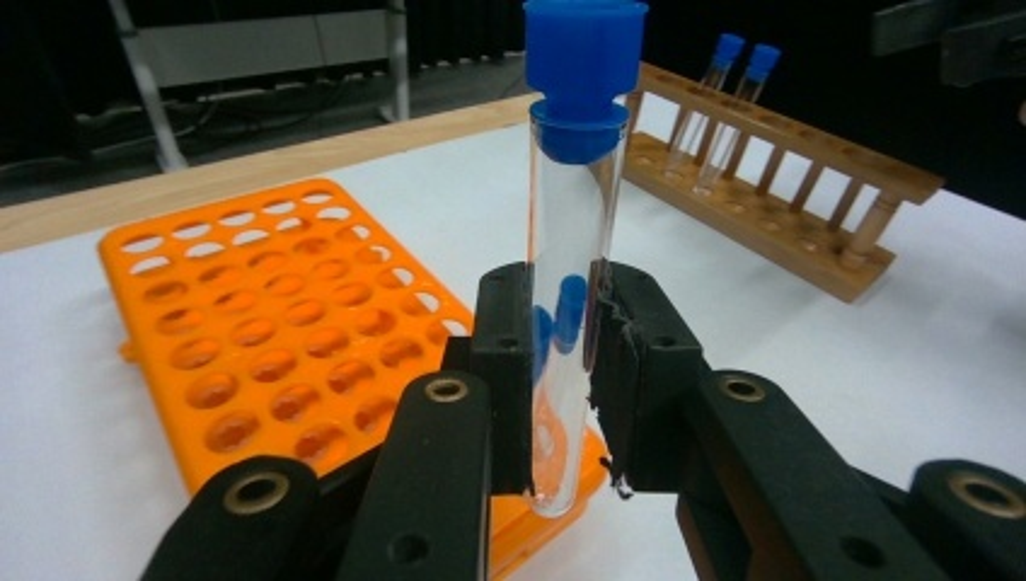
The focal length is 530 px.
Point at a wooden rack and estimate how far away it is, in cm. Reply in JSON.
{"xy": [836, 257], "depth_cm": 36.9}
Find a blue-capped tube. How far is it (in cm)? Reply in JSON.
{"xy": [581, 32], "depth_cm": 5.5}
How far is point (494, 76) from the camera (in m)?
2.412
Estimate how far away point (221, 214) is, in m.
0.284
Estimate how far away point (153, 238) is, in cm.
28.6
